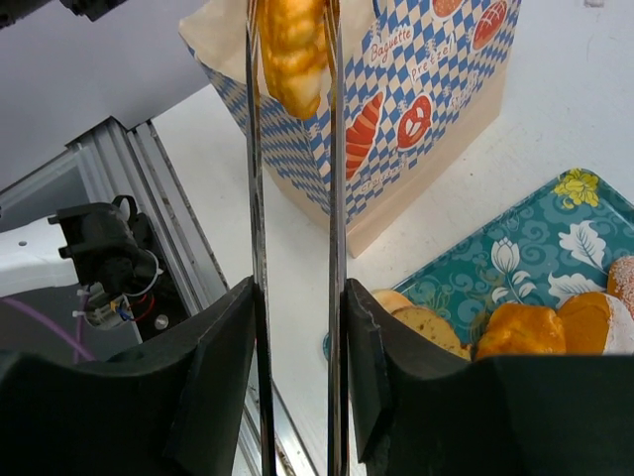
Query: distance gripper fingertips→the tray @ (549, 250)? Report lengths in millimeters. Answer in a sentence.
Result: From the end effector fingertips to the tray @ (549, 250) it is 395 millimeters.
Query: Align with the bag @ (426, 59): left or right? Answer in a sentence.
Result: Relative to the end effector, the bag @ (426, 59) falls on the right.
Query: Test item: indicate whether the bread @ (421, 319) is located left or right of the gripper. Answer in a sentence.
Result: In this image, the bread @ (421, 319) sits on the gripper's right.
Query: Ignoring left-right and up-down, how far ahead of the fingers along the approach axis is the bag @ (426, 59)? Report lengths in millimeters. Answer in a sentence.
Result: Moving straight along its axis, the tool tip reaches the level of the bag @ (426, 59) after 238 millimeters.
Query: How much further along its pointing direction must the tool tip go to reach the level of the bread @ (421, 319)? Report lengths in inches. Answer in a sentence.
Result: Along where the gripper points, the separation between its tips and the bread @ (421, 319) is 3.9 inches.
